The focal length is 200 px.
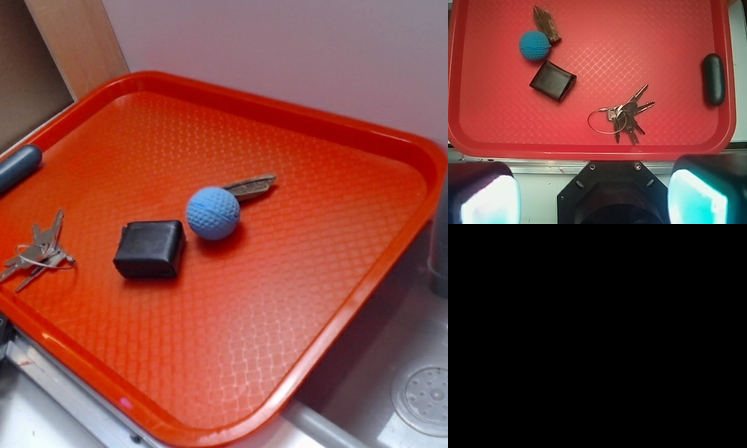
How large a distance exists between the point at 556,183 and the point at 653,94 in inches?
7.47

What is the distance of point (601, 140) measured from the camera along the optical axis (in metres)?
0.288

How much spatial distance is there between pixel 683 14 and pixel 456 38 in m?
0.348

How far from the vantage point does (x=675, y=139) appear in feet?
0.953

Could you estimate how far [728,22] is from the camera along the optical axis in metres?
0.287

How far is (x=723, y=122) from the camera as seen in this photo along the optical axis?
0.939ft

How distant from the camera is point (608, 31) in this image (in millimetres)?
295

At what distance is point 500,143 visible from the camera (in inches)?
11.22

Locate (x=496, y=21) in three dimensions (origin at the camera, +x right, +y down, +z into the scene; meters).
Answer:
(-0.157, -0.140, 0.292)

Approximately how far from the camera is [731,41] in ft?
0.992

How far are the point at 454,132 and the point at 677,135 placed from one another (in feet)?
1.053

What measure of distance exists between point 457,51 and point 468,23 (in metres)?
0.051

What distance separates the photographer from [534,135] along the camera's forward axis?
0.286m

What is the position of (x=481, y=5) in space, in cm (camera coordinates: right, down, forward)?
(-18.4, -17.0, 29.3)

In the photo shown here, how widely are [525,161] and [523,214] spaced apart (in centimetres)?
7.7

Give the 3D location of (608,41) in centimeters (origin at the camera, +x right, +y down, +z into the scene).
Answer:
(1.7, -10.4, 29.5)

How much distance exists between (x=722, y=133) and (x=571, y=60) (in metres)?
0.238

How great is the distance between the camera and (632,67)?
294 millimetres
